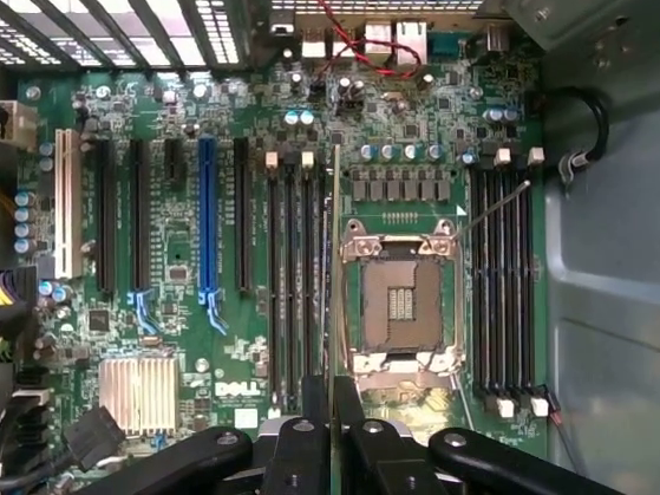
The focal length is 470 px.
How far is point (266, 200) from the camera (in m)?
0.283
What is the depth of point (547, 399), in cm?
27.2
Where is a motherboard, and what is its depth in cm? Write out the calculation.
Pixel: (213, 220)
Endpoints: (37, 268), (544, 242)
Span in the image = √((544 - 37)² + (268 - 242)²) = 508 px
Physical span ≈ 30.9 cm
Distance = focal length · physical span / span in the image = 470 · 30.9 / 508 = 28.6 cm
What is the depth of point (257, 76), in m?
0.285
